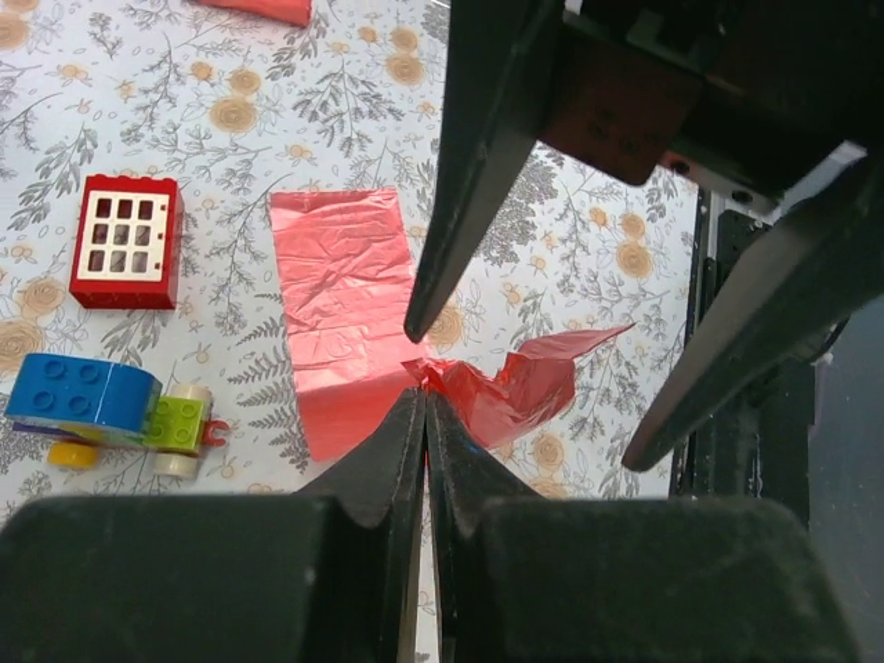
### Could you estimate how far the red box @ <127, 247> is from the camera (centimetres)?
The camera is 38.9 centimetres from the red box @ <127, 247>.

